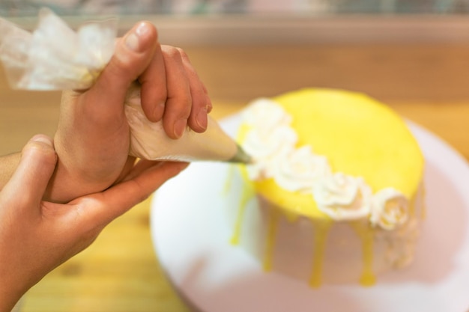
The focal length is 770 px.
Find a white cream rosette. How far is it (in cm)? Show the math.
Location: (342, 197)
Edges: (312, 189), (370, 204)
Span in the image = √((370 - 312)² + (204 - 189)²) = 60 px
True span ≈ 5.2 cm
Depth = focal length × true span / span in the image = 770 × 5.2 / 60 = 66.7 cm
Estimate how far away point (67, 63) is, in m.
0.494
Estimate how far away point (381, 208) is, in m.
0.674
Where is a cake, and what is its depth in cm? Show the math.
Location: (329, 187)
Edges: (281, 96), (375, 281)
Span in the image = √((375 - 281)² + (281 - 96)²) = 208 px
True span ≈ 19.1 cm
Depth = focal length × true span / span in the image = 770 × 19.1 / 208 = 70.7 cm
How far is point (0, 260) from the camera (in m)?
0.538
